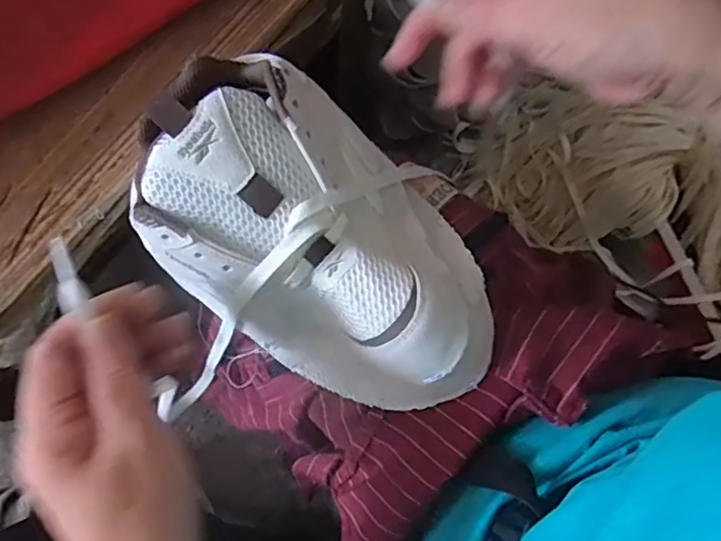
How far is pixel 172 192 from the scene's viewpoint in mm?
296

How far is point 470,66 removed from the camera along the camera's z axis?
0.322 metres

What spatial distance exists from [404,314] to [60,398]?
0.166 meters

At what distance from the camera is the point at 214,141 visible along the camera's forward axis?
29.1cm

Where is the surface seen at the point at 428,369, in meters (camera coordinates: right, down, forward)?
(0.035, 0.052, 0.318)

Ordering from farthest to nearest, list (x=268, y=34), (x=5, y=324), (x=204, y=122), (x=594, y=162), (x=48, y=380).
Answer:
(x=594, y=162) → (x=268, y=34) → (x=5, y=324) → (x=204, y=122) → (x=48, y=380)

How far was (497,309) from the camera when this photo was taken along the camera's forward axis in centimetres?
35.6

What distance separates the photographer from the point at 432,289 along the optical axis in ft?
1.057

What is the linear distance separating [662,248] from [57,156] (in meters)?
0.624

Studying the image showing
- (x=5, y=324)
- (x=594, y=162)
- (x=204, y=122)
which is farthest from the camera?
(x=594, y=162)

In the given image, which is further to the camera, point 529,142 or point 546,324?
point 529,142

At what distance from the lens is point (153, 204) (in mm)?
298

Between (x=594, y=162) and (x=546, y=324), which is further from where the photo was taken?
(x=594, y=162)

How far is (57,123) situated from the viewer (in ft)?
1.176

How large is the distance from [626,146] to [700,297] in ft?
0.595

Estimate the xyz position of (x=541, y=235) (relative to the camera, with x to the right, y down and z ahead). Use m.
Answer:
(0.220, -0.043, 0.754)

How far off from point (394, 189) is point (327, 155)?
0.055 metres

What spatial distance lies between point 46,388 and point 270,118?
16.7 cm

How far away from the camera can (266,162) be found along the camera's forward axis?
300 mm

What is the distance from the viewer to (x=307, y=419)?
1.273ft

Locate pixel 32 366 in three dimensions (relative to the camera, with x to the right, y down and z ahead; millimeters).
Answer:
(-142, 41, 250)

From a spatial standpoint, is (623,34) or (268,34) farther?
(268,34)

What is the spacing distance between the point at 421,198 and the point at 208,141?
14.2cm
